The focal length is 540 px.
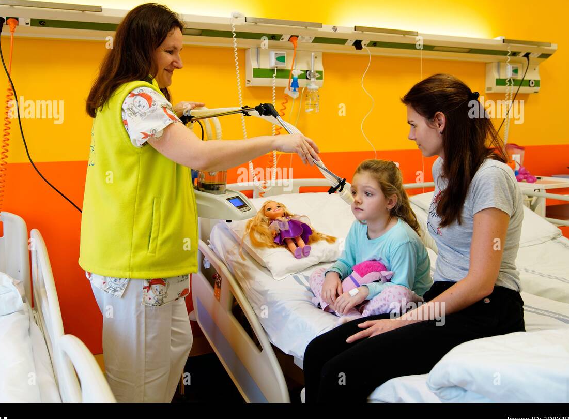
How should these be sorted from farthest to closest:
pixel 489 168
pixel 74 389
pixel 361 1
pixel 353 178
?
pixel 361 1 > pixel 353 178 > pixel 489 168 > pixel 74 389

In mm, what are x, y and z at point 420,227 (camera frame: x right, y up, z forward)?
(535, -72, 2161)

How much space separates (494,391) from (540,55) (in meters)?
3.32

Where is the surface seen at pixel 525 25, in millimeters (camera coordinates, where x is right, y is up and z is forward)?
(1733, 1325, 3943)

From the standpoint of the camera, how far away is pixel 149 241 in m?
1.70

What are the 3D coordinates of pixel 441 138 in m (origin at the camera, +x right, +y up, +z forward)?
(0.50, 0.23, 1.74)

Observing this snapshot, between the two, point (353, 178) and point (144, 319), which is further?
point (353, 178)

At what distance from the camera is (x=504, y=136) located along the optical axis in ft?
12.9

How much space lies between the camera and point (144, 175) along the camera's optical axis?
5.48 ft

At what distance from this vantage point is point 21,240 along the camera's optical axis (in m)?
2.42

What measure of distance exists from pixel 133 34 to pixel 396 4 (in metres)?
2.22

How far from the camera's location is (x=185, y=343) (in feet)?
6.18

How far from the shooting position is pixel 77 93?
2602 mm

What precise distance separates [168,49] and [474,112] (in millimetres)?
1004

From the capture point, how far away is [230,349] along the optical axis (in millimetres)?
2392

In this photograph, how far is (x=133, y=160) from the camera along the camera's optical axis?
1648mm

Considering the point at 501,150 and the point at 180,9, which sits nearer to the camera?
the point at 501,150

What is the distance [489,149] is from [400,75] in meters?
1.88

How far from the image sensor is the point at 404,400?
1.43 meters

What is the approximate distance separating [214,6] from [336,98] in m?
0.90

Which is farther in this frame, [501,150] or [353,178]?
[353,178]

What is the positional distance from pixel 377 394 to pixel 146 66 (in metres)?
1.20

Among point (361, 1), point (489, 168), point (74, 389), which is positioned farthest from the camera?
point (361, 1)
